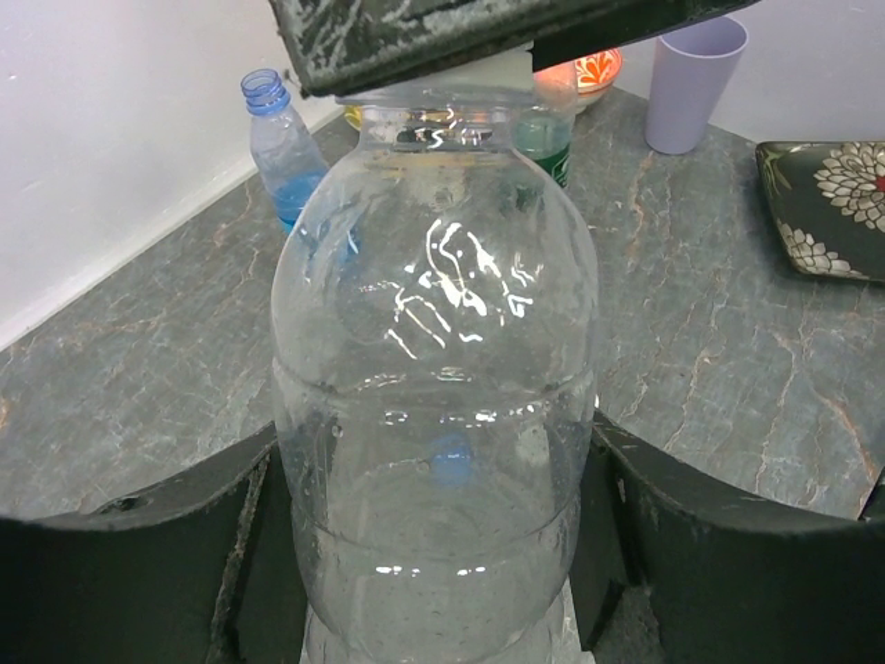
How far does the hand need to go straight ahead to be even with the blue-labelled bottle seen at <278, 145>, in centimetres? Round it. 30 centimetres
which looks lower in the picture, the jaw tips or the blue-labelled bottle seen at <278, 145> The jaw tips
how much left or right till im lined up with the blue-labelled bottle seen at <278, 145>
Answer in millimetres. Left: 132 millimetres
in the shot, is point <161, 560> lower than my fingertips Yes
